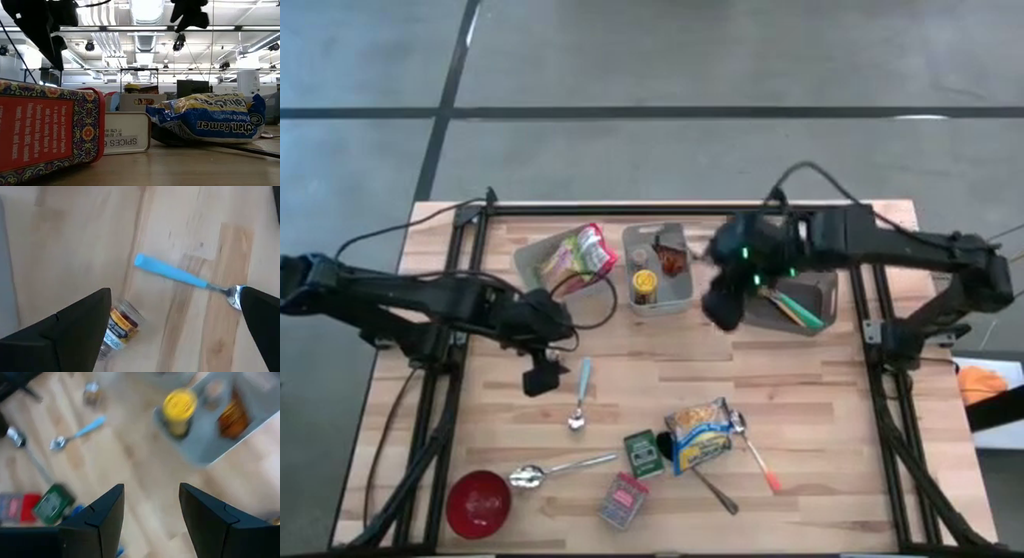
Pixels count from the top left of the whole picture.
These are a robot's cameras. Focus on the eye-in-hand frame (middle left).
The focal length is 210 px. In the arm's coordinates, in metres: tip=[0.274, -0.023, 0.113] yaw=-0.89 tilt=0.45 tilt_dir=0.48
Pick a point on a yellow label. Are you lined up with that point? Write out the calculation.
Yellow label: pixel (119, 327)
Going straight down, the gripper lands at: (156, 286)
Error right in the image ≈ -0.038 m
Error up in the image ≈ -0.036 m
Image right, in the arm's axes = (cos(yaw), sin(yaw)) = (cos(-0.89), sin(-0.89)) = (0.629, -0.777)
Image up, in the arm's axes = (-sin(yaw), cos(yaw)) = (0.777, 0.629)
Move = error right * image right + error up * image up = -0.038 * (0.629, -0.777) + (-0.036) * (0.777, 0.629) = (-0.052, 0.007) m
Target = tip + move = (0.274, -0.023) + (-0.052, 0.007) = (0.222, -0.016) m
Distance to move = sqrt((-0.052)^2 + 0.007^2) = 0.052 m
Lined up (within 0.02 m)? 0.052 >= 0.02, so no
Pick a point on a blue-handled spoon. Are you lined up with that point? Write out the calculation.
Blue-handled spoon: pixel (174, 275)
Going straight down, the gripper lands at: (156, 286)
Error right in the image ≈ 0.021 m
Error up in the image ≈ 0.013 m
Image right, in the arm's axes = (cos(yaw), sin(yaw)) = (cos(-0.89), sin(-0.89)) = (0.629, -0.777)
Image up, in the arm's axes = (-sin(yaw), cos(yaw)) = (0.777, 0.629)
Move = error right * image right + error up * image up = 0.021 * (0.629, -0.777) + 0.013 * (0.777, 0.629) = (0.023, -0.008) m
Target = tip + move = (0.274, -0.023) + (0.023, -0.008) = (0.297, -0.031) m
Distance to move = sqrt(0.023^2 + (-0.008)^2) = 0.024 m
Lined up (within 0.02 m)? 0.024 >= 0.02, so no
